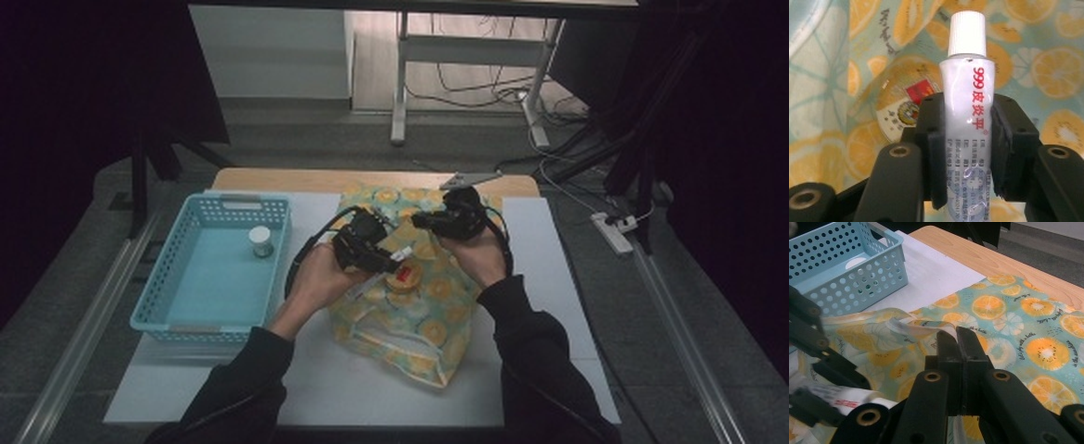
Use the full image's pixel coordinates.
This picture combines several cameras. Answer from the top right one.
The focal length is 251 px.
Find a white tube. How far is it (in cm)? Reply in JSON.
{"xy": [968, 87], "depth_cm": 8.3}
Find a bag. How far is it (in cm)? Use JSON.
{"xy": [1079, 69], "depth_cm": 21.8}
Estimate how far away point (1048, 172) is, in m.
0.071
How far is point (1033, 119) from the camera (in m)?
0.214
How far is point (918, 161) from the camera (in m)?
0.075
